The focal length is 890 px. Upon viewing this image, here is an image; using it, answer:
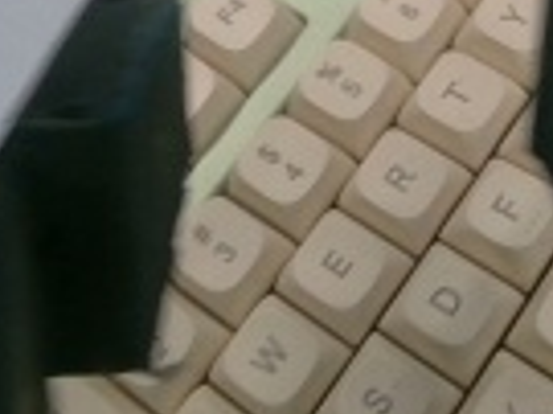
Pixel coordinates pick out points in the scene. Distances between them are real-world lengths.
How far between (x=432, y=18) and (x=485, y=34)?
10 millimetres

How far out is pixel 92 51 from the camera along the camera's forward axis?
0.297 feet

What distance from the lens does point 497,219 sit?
14.9 cm

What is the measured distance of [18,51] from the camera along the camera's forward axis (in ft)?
0.763

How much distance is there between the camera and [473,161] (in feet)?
0.516

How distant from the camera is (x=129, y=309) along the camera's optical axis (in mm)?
86

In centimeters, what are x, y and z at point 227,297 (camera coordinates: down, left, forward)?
(1.5, 0.8, 15.4)

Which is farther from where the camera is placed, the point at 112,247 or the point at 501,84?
the point at 501,84

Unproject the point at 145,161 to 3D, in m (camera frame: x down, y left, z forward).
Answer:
(-0.004, 0.012, 0.084)

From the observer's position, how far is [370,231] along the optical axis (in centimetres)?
15.5

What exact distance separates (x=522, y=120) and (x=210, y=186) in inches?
2.27

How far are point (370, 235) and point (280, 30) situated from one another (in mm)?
46

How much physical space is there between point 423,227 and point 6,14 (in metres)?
0.142

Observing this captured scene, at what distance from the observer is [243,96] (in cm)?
17.2

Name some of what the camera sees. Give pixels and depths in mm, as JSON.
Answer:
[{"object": "letter keys", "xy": [411, 207], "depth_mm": 154}]

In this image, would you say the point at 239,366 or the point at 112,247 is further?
the point at 239,366

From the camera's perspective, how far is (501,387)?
140 mm
